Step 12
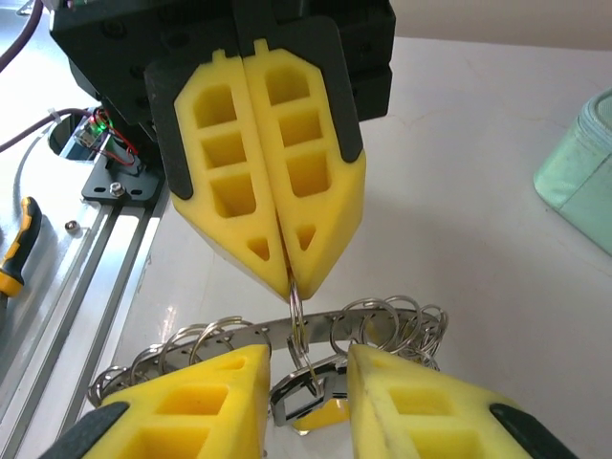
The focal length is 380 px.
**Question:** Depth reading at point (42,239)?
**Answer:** Roughly 32.3 cm.

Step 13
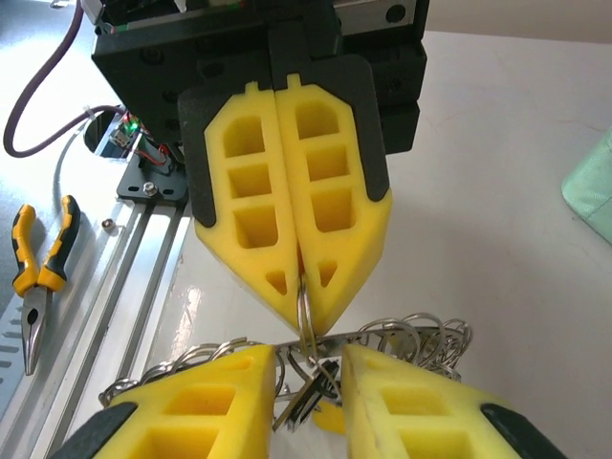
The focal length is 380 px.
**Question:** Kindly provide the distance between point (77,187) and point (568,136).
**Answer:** Roughly 54.1 cm.

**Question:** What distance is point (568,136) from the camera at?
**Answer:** Roughly 43.1 cm.

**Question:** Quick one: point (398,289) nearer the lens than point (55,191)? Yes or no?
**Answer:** Yes.

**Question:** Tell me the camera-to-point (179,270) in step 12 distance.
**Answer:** Roughly 31.3 cm.

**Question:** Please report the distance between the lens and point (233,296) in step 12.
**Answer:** Roughly 30.1 cm.

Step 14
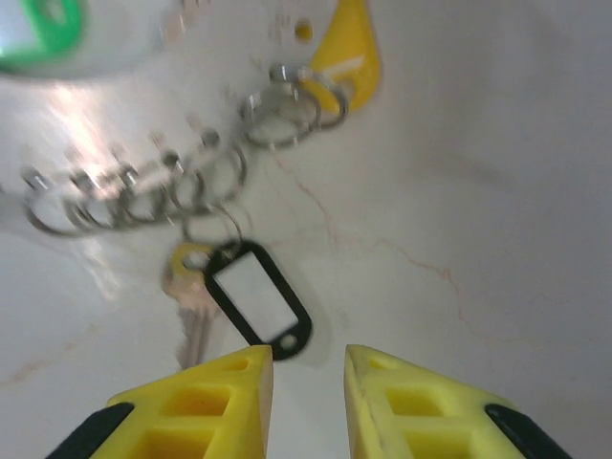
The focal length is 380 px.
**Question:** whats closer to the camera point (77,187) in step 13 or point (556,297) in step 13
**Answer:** Point (556,297) in step 13.

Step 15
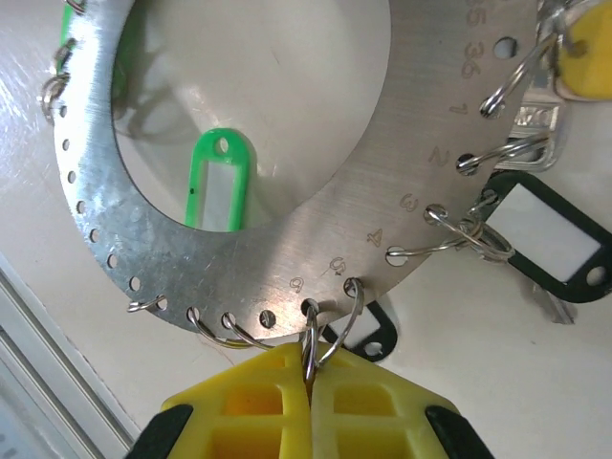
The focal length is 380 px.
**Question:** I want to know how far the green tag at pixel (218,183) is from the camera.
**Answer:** Roughly 13.2 cm.

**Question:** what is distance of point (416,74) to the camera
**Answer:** Roughly 8.4 cm.

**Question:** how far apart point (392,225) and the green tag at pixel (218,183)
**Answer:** Roughly 6.8 cm.

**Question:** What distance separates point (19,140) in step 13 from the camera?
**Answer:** Roughly 40.9 cm.

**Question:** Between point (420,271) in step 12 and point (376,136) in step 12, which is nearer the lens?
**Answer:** Point (420,271) in step 12.

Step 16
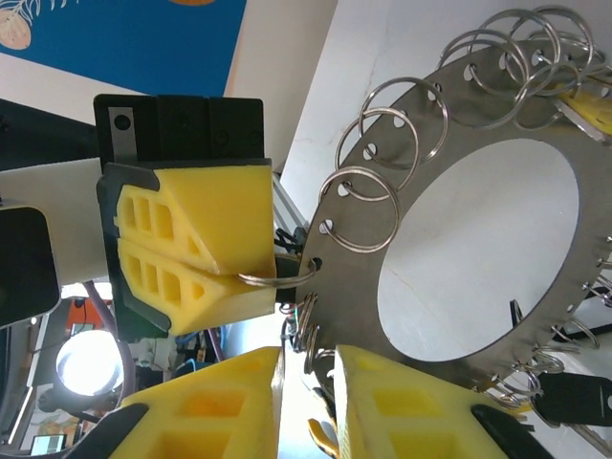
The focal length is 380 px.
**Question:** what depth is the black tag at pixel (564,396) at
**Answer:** Roughly 18.0 cm.

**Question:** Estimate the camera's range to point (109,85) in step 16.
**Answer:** Roughly 57.4 cm.

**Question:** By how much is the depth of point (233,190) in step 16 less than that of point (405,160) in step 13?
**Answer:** 30.4 cm.

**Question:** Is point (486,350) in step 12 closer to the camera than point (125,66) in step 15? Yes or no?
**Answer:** No.

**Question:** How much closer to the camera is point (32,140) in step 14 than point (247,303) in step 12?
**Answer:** 20.0 cm.

